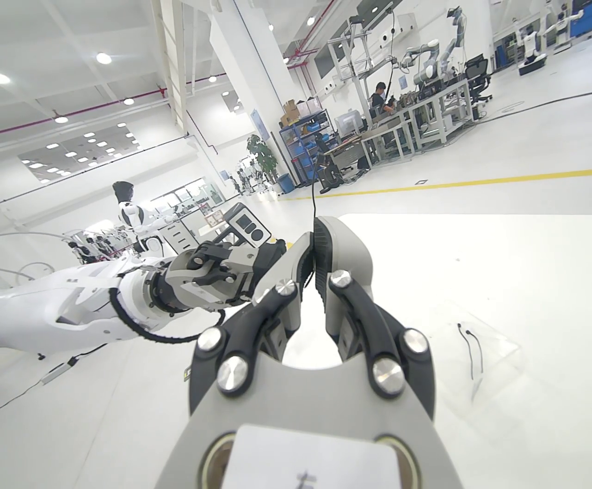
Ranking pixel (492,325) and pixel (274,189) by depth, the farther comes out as pixel (274,189).
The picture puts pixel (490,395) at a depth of 22.7cm.
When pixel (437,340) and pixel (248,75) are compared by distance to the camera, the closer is pixel (437,340).
